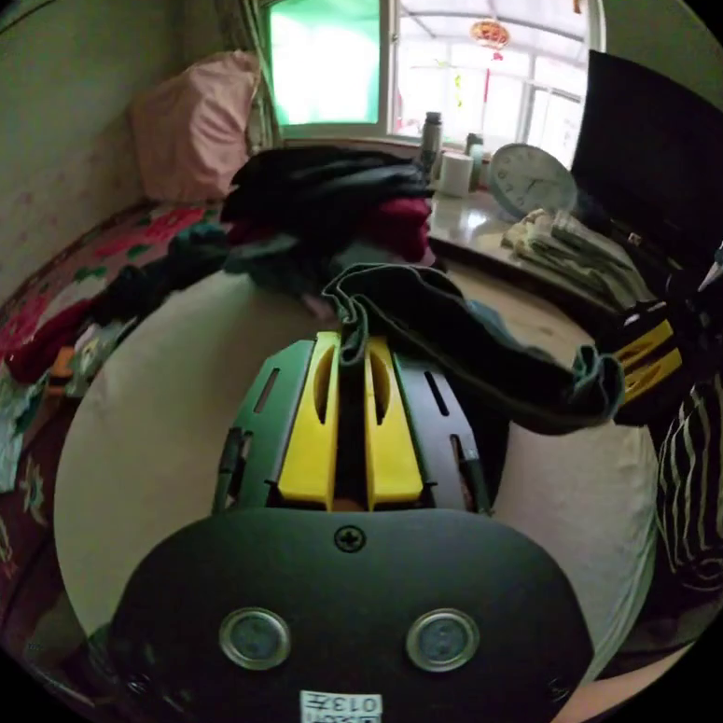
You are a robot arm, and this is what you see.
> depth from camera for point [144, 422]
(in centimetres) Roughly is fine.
39 centimetres
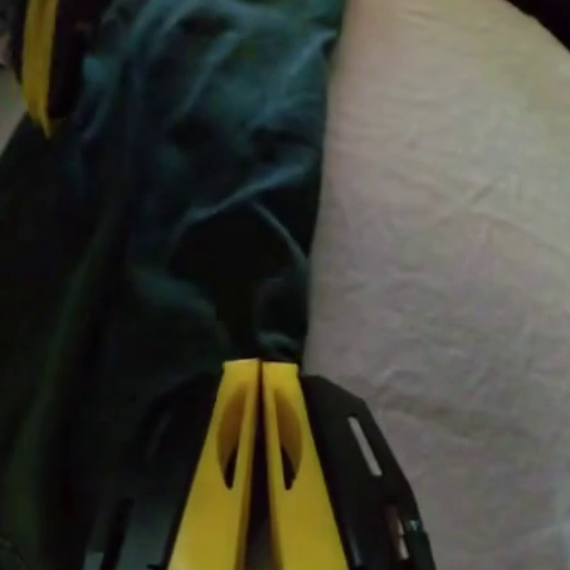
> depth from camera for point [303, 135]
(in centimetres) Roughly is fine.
24 centimetres
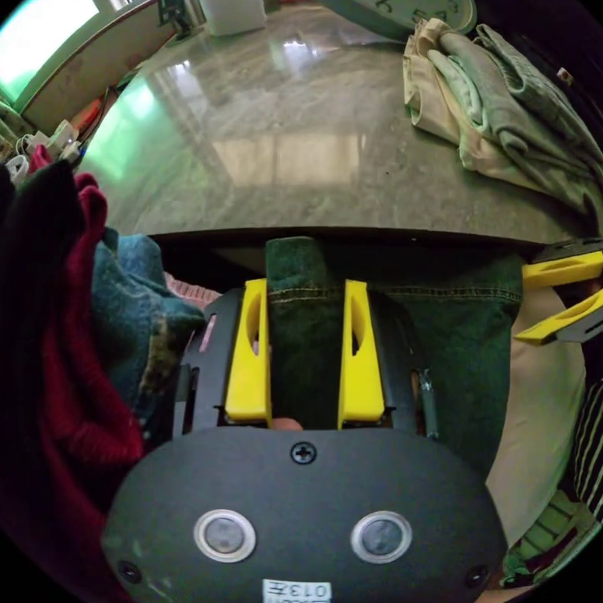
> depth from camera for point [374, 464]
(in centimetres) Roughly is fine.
5 centimetres
